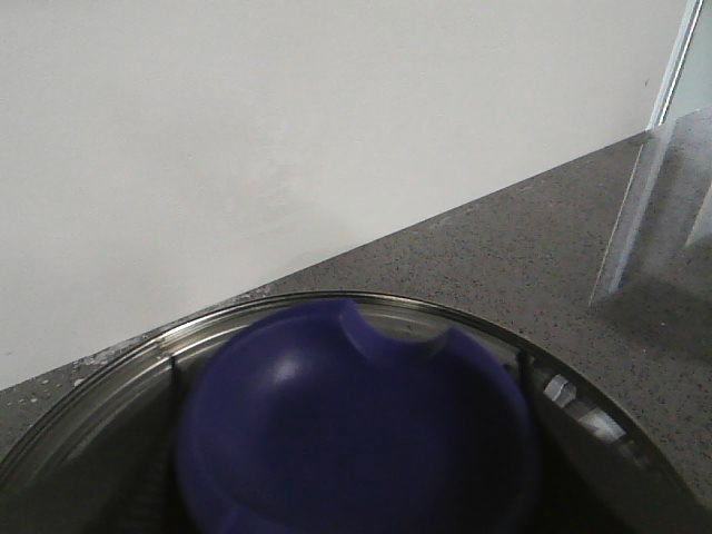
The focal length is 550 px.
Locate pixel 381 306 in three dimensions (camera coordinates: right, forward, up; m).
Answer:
(0.009, 0.197, -0.022)

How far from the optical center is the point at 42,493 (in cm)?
6.8

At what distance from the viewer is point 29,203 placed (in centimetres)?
31.0

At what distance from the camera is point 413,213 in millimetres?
514

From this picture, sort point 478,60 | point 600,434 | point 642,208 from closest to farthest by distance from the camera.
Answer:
point 600,434 < point 478,60 < point 642,208

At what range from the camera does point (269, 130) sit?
38.0 centimetres

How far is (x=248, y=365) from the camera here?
11.0 centimetres

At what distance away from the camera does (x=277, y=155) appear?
39.3 cm

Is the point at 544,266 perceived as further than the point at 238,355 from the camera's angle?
Yes

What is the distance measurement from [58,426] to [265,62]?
26.6 cm

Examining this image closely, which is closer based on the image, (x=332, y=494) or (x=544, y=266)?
(x=332, y=494)

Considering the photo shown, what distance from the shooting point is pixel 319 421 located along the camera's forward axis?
10.7 cm

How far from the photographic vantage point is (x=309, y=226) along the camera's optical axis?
0.45 metres

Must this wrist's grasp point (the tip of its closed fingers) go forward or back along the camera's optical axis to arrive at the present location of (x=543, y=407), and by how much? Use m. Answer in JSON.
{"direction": "back", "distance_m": 0.018}

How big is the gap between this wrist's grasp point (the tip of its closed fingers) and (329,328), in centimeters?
1.6

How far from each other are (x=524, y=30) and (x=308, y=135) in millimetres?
225

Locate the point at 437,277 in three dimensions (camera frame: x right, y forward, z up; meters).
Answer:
(0.068, 0.458, -0.027)

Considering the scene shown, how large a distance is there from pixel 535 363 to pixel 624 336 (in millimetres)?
271

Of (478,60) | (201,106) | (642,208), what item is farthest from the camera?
(642,208)

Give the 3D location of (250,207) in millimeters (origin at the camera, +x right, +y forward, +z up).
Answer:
(-77, 401, 27)

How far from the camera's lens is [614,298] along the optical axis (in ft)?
1.44

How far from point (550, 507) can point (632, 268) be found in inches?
16.90

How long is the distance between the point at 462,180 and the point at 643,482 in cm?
47.4

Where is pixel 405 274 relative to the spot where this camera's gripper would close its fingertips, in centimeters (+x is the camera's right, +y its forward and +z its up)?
(4.1, 34.3, 0.8)

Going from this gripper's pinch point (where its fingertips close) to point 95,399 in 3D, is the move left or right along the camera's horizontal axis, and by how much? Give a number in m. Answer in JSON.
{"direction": "left", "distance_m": 0.072}

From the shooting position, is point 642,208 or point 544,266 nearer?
point 544,266

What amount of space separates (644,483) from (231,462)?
64mm
